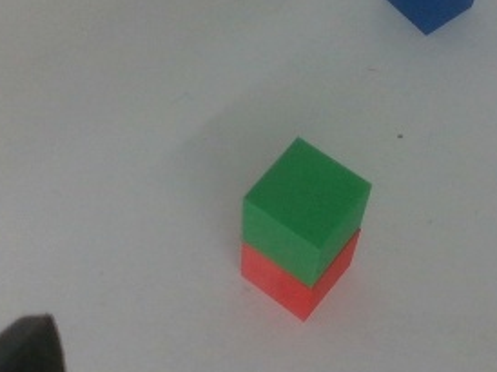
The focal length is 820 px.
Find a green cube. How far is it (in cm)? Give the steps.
Location: (305, 202)
Edges: (260, 179), (345, 240)
Apparent size = √((345 − 260)² + (240 − 179)²) = 105 px
Actual size ≈ 5.7 cm
Distance from the camera = focal length × actual size ÷ apparent size = 820 × 5.7 ÷ 105 = 44.5 cm
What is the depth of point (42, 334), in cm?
10.9
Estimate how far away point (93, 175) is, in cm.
56.4
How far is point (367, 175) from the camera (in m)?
0.571
